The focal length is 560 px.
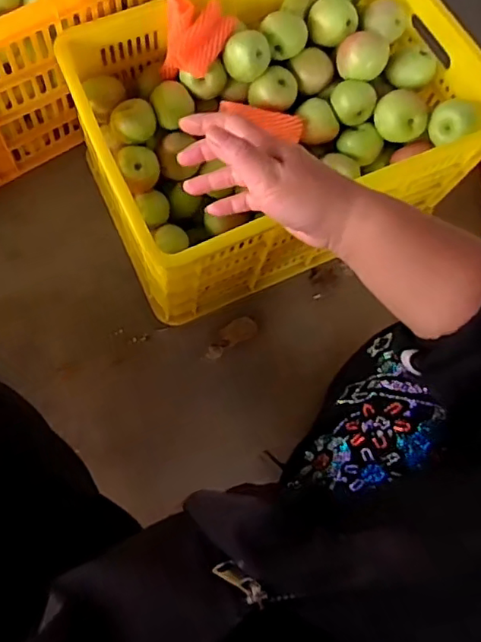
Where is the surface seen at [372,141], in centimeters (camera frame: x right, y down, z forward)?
(19.3, -26.4, 81.8)

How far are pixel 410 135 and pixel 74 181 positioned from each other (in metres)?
0.546

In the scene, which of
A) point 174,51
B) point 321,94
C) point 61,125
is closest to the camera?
point 174,51

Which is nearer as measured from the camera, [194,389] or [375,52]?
[375,52]

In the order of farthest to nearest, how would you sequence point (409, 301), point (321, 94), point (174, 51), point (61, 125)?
1. point (61, 125)
2. point (321, 94)
3. point (174, 51)
4. point (409, 301)

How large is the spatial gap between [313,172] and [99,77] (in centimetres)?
53.0

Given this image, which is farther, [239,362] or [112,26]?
[239,362]

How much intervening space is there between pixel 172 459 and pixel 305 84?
0.578 m

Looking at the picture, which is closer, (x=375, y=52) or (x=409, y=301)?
(x=409, y=301)

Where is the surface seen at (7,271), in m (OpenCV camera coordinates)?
(-0.409, -0.085, 0.936)

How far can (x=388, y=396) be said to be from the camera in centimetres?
47.3

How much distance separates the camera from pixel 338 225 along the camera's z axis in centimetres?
39.6

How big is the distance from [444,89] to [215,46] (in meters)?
0.343

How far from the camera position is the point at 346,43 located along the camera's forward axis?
30.16 inches

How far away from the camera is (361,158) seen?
32.59 inches

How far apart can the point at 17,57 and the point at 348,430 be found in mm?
634

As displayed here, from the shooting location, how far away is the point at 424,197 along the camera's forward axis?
90.0 centimetres

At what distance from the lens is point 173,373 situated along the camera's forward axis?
868 millimetres

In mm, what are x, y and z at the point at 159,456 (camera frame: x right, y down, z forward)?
(-118, 190, 815)

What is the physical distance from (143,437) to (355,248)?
1.694ft

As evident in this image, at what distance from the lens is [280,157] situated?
38.3 centimetres

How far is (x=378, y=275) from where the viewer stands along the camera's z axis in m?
0.410

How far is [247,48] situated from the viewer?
73.0 cm
